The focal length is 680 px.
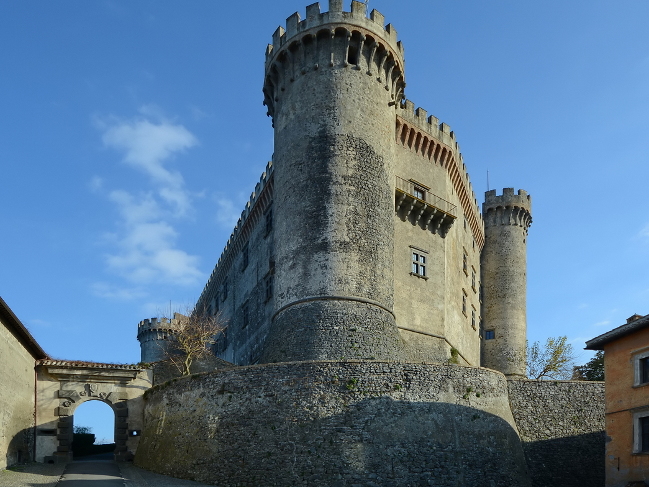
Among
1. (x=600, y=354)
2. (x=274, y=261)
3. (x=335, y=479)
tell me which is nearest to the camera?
(x=335, y=479)

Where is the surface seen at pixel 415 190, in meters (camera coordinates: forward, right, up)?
(34.83, 4.63, 2.71)

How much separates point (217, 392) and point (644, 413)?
14460 millimetres

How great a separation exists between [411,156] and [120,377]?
17.9m

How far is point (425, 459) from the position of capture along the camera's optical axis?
2261 cm

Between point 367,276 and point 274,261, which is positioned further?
point 274,261

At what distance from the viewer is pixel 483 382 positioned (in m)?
25.2

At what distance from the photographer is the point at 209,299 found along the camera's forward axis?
185 ft

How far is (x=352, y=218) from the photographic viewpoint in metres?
29.1

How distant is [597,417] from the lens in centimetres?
2800

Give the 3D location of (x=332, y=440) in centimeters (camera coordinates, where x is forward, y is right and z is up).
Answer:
(2231, 26, -644)

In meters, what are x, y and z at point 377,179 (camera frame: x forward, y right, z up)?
(30.48, 2.39, 2.88)

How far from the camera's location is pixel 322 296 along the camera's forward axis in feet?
91.4

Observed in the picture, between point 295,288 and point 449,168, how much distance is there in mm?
13941

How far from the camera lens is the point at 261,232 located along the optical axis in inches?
1563

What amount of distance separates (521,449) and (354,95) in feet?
54.0

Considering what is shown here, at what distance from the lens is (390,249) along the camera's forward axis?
30.4 m

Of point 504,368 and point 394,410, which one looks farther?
point 504,368

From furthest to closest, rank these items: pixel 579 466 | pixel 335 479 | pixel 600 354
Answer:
pixel 600 354 → pixel 579 466 → pixel 335 479

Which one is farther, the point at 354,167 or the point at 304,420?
the point at 354,167

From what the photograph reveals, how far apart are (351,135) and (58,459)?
18.8 metres

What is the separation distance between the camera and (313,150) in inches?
1181

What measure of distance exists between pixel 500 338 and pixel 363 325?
2466cm
